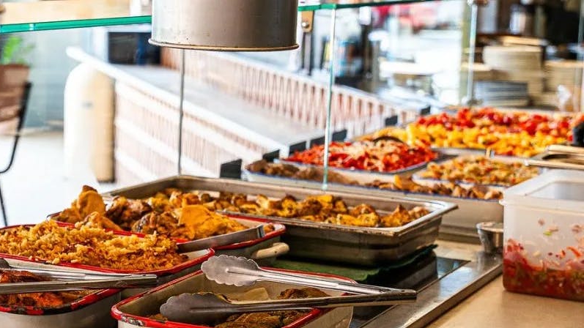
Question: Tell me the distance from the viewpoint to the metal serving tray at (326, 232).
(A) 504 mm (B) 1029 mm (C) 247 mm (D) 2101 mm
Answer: (D) 2101 mm

